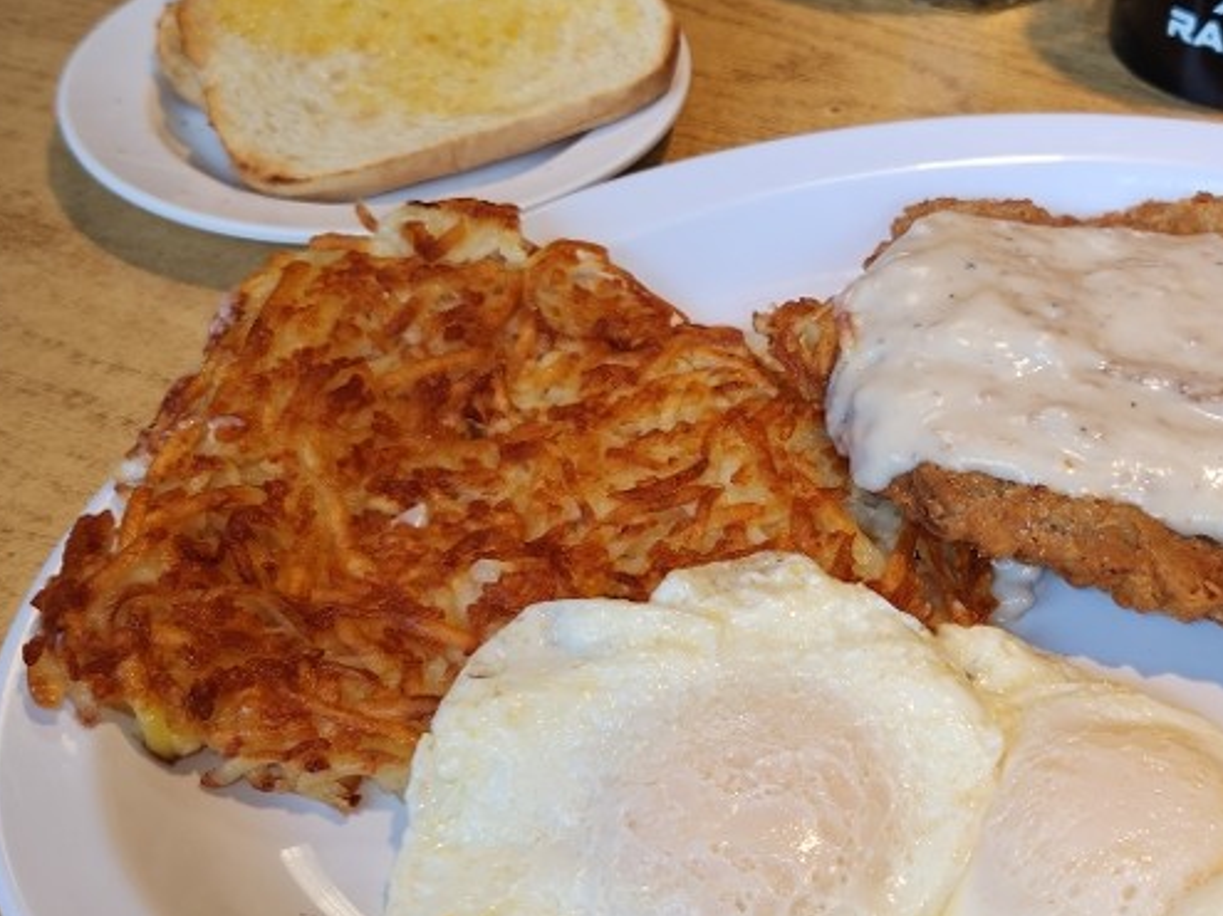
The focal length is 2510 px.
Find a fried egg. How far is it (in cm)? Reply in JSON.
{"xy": [687, 825], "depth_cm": 40.9}
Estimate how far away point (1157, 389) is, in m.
0.477
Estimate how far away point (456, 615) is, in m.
0.454
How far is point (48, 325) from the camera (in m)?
0.542
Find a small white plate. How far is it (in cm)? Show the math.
Position in the image: (206, 181)
Opposite edges: (58, 122), (647, 152)
Size in the image = √((647 - 58)² + (152 - 122)²) = 590 px
Real size ≈ 13.5 cm
Depth = focal length × real size / size in the image = 2510 × 13.5 / 590 = 57.4 cm
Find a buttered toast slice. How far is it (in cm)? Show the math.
Position in the image: (409, 25)
Opposite edges: (157, 45), (662, 6)
Size in the image = √((662 - 157)² + (45 - 6)²) = 507 px
Real size ≈ 12.3 cm
Depth = focal length × real size / size in the image = 2510 × 12.3 / 507 = 60.9 cm
